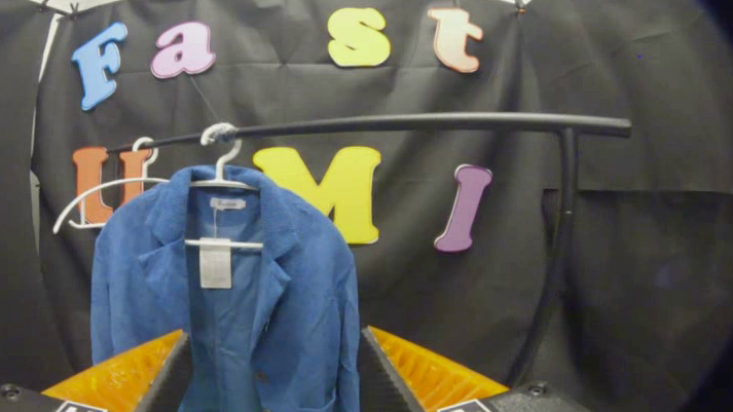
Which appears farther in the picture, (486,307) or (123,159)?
(486,307)

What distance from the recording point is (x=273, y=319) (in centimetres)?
45.7

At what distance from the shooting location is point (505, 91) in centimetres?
98.3

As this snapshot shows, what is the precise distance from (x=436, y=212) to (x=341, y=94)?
0.48 m

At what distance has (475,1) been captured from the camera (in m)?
0.99

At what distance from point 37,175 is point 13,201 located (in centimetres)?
16.2

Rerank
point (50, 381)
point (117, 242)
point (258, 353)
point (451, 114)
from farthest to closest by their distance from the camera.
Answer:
point (50, 381), point (258, 353), point (117, 242), point (451, 114)

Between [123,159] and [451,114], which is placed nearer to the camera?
[451,114]

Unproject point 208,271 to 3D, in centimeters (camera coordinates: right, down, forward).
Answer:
(-24.4, 12.0, 46.3)

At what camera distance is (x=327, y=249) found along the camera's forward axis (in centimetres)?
47.0

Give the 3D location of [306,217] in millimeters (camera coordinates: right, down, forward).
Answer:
(-85, 19, 467)

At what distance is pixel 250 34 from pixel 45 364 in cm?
154.4

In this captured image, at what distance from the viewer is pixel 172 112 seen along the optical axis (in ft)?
2.73

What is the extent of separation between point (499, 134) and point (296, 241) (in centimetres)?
80.9

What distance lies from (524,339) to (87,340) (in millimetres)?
1633

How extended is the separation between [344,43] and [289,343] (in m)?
0.95

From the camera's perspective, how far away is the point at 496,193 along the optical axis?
3.258 ft

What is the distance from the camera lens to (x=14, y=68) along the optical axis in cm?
49.1

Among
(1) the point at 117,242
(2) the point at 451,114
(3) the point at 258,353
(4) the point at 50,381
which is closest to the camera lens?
(2) the point at 451,114

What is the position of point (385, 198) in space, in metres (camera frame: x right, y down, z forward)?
(0.055, -0.023, 0.947)

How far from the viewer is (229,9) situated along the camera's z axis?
2.812 feet

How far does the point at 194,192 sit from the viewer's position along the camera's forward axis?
1.434ft

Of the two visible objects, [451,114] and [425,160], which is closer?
[451,114]
